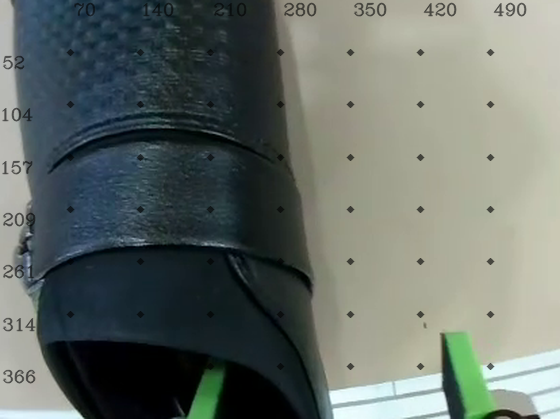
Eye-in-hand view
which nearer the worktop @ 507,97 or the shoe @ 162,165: the shoe
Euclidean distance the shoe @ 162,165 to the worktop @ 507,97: 0.13 m
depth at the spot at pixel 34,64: 0.13 m
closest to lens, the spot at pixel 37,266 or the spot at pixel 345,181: the spot at pixel 37,266
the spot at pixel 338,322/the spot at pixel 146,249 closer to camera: the spot at pixel 146,249
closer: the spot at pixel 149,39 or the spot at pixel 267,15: the spot at pixel 149,39
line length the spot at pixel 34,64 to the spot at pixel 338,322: 0.15 m
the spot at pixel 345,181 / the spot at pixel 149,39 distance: 0.09 m
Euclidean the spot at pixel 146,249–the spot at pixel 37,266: 0.03 m
